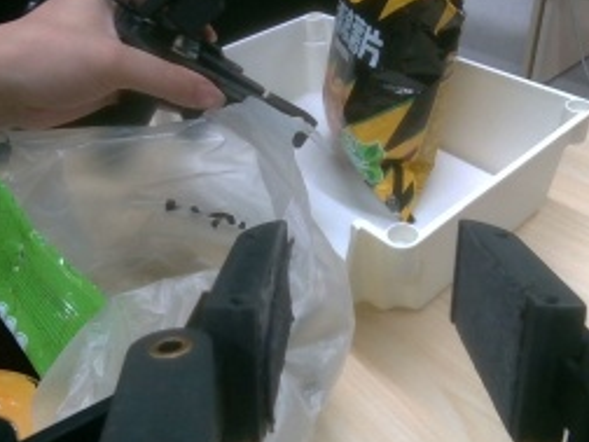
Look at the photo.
**Which one is closer up, the surface at (363,429) or the chip bag at (391,61)?**
The surface at (363,429).

**Estimate depth: the surface at (573,286). Report lengths in inches.**
Approximately 12.3 inches.

**What's the depth to the surface at (146,83)? Report lengths in inches.**
Approximately 11.6 inches.

**From where this photo was taken, how far away is the surface at (54,351)? Report lengths in inches.**
Approximately 6.6 inches.

